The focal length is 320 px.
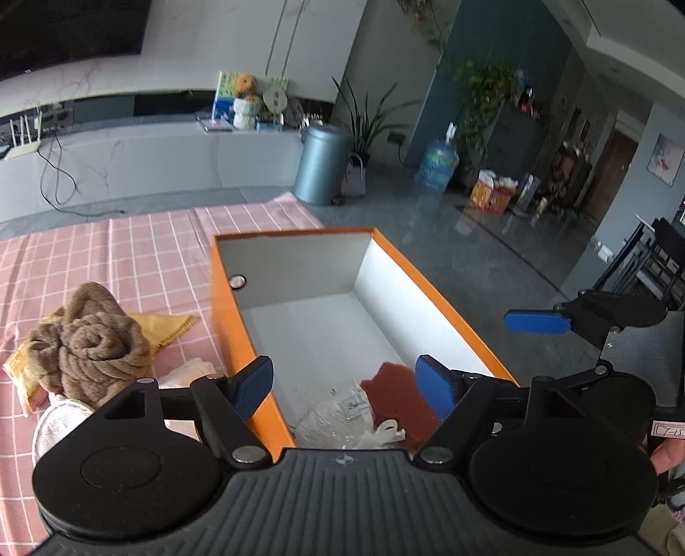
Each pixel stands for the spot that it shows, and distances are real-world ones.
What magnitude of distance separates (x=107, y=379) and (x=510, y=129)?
117.89 inches

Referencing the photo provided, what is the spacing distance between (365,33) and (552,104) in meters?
2.863

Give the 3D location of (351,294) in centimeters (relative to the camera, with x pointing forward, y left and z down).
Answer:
(47.2, -1.1, 1.3)

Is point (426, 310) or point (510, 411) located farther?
point (426, 310)

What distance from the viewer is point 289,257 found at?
14.67 inches

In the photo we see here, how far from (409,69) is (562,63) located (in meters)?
2.509

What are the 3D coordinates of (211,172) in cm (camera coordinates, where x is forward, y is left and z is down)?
(140.3, 65.0, -55.6)

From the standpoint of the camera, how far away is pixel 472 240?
185.8cm

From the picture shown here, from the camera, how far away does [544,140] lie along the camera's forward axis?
8.736 feet

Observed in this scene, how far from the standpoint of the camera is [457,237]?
182.0 centimetres

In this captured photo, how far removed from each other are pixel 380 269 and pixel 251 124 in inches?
55.06

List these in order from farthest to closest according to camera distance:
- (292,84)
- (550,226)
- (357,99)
(550,226), (357,99), (292,84)

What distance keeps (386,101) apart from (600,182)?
4770 mm

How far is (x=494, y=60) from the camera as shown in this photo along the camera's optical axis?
202.2 cm

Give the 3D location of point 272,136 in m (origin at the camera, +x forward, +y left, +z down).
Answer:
(1.454, 0.361, -0.752)

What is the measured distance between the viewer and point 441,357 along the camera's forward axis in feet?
1.130

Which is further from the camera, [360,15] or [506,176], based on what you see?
[506,176]

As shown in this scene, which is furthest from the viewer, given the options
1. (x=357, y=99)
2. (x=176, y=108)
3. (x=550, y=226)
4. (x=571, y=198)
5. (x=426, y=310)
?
(x=571, y=198)

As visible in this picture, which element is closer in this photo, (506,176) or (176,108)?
(176,108)

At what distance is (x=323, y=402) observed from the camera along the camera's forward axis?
24.9 centimetres

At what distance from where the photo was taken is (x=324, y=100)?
1.695 m

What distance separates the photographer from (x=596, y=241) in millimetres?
3267

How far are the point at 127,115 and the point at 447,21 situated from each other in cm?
214.6
